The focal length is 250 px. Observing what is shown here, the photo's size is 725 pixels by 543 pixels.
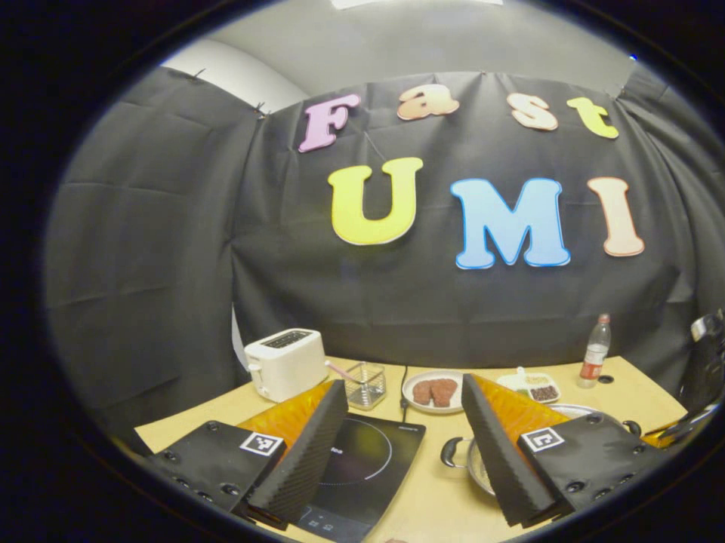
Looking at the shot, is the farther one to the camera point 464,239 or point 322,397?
point 464,239

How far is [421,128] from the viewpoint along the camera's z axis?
73.9 centimetres

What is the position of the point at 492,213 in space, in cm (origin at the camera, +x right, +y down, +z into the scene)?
(39.7, -20.9, 65.3)

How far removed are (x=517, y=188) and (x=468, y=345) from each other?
61.2 cm

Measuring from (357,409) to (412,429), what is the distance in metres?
0.203

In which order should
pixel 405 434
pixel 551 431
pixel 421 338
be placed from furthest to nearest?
pixel 421 338
pixel 405 434
pixel 551 431

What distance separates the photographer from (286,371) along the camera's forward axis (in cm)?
56.3

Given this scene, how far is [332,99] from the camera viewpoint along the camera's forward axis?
0.929 metres

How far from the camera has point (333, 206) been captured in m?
0.873

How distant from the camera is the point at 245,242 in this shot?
40.98 inches

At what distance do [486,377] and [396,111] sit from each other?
3.822ft

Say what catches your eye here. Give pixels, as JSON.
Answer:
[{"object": "induction cooktop", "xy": [366, 471]}]

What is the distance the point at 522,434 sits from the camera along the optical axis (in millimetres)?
57

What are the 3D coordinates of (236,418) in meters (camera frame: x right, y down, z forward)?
(-0.352, 0.429, 0.457)

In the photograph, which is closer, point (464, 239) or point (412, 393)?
point (412, 393)

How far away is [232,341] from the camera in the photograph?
3.272ft

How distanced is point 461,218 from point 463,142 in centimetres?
33.0

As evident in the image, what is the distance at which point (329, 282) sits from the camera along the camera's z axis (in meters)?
0.887
